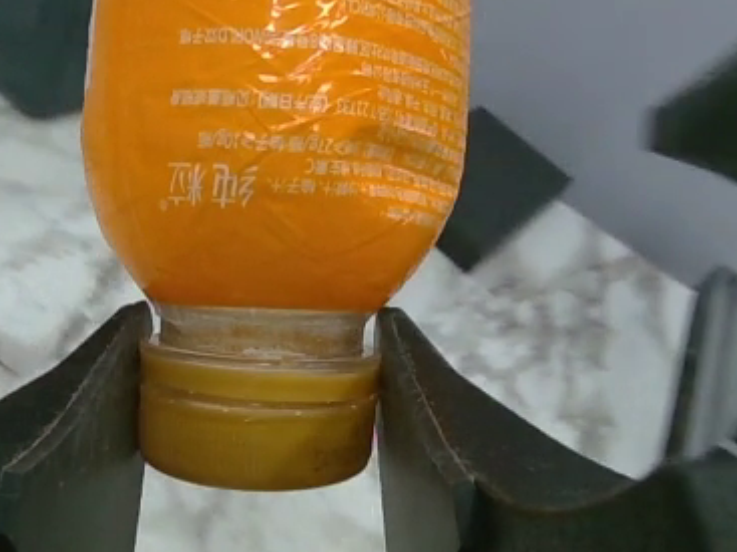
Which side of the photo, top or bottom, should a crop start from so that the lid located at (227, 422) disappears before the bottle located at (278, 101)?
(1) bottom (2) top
1
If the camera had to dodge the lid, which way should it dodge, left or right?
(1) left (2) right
2
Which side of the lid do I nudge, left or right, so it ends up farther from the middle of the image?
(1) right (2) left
1
